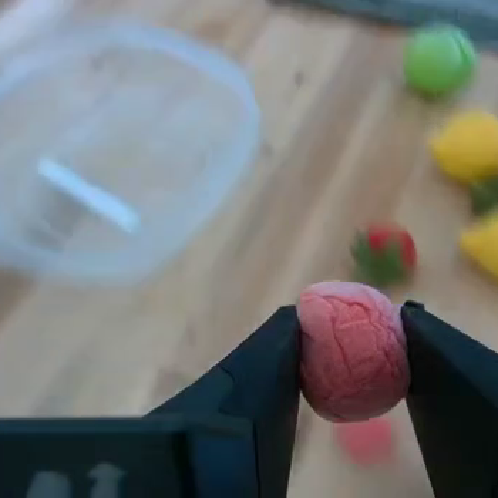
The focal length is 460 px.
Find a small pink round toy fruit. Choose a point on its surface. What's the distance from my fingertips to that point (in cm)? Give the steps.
Where the fingertips would meet: at (347, 327), depth ≈ 11.0 cm
Small pink round toy fruit: at (353, 350), depth ≈ 9.0 cm
Ahead = object depth - fingertip depth = 9.0 - 11.0 = -2.0 cm
Right of the fingertips ≈ -0.1 cm
Down from the fingertips ≈ 0.1 cm
Distance = √(ahead² + right² + down²) = √((-2.0)² + (-0.1)² + 0.1²) = 2.0 cm
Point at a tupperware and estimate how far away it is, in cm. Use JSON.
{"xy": [88, 142], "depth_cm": 31.2}
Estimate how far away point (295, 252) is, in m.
0.275
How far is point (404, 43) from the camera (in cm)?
37.7
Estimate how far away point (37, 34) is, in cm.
37.8
